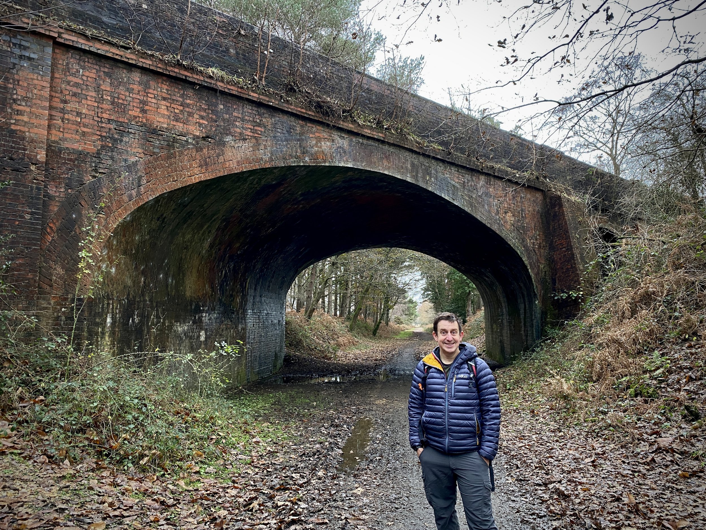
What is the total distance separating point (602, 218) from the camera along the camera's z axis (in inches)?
486

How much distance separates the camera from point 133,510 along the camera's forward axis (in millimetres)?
3359

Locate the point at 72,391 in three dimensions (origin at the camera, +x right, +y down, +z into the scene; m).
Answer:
(-3.08, 1.38, 4.62)

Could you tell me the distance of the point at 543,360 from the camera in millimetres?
9891

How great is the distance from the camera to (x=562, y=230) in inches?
464

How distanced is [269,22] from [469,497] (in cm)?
866

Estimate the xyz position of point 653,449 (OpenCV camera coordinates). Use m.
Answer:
(3.22, 1.98, 4.52)

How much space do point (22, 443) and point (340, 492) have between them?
9.63 ft

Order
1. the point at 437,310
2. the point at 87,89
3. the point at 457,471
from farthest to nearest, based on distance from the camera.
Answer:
the point at 437,310, the point at 87,89, the point at 457,471

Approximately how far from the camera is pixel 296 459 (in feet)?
17.0

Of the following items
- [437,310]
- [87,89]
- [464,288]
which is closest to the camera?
[87,89]

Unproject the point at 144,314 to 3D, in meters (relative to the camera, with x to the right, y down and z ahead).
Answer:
(-3.48, 0.83, 7.01)

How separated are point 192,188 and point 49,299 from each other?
104 inches

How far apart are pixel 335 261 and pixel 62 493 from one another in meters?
18.5

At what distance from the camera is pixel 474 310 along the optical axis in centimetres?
3378

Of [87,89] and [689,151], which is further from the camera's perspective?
[87,89]

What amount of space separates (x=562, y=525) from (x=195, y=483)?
11.0 ft

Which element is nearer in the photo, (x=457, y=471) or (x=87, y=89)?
(x=457, y=471)

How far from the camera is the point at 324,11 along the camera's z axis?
13781 mm

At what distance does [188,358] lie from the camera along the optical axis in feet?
18.9

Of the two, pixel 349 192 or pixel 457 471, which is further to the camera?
pixel 349 192

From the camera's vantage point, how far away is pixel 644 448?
181 inches

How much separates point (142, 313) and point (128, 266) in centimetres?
88
